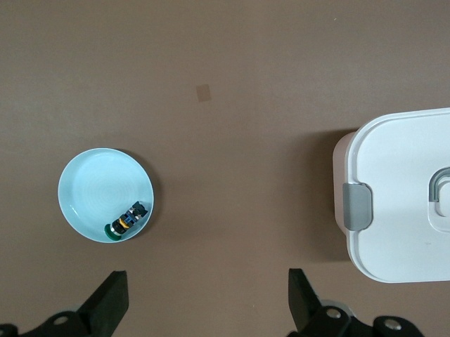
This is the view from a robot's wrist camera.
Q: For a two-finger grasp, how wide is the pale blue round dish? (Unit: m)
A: about 0.187 meters
